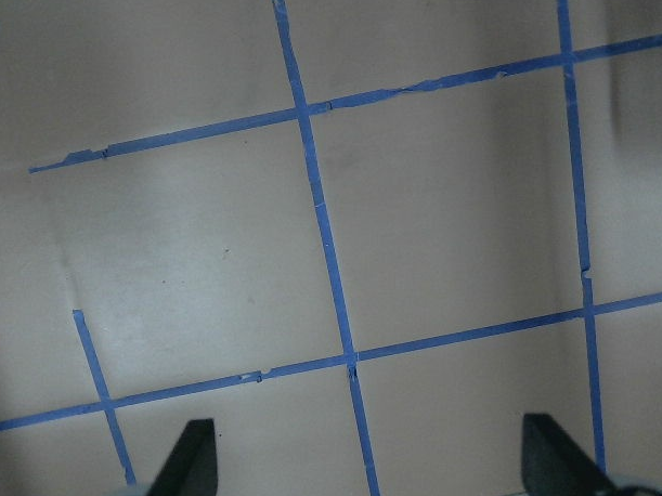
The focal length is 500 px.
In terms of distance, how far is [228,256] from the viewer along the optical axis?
47.0 centimetres

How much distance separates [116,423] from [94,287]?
0.14m

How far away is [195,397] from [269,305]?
4.78 inches

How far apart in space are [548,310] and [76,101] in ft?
1.56

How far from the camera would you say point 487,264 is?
0.48 m

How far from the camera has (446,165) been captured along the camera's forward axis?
0.46 m

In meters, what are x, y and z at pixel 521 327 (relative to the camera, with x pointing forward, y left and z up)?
(0.495, -0.187, -0.078)

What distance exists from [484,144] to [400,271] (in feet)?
0.46

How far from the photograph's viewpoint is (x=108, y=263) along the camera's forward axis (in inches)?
18.41

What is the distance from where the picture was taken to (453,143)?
0.45 metres

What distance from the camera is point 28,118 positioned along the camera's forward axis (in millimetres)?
437

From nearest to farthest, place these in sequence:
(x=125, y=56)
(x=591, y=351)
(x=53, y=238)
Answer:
(x=125, y=56)
(x=53, y=238)
(x=591, y=351)

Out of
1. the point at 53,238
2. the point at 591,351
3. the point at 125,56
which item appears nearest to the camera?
the point at 125,56

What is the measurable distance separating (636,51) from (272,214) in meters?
0.35

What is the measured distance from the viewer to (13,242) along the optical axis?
18.12 inches

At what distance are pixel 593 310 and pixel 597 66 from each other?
0.746ft

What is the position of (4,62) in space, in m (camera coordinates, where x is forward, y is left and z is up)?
(0.427, 0.279, 0.159)

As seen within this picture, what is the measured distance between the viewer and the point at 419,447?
52.0 centimetres

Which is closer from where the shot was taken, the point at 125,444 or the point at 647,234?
the point at 647,234

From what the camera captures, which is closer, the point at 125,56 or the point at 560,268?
the point at 125,56

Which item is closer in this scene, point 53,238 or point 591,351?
point 53,238

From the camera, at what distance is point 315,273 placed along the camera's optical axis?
1.563 feet

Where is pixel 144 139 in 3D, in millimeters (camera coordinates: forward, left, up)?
(444, 165, 96)
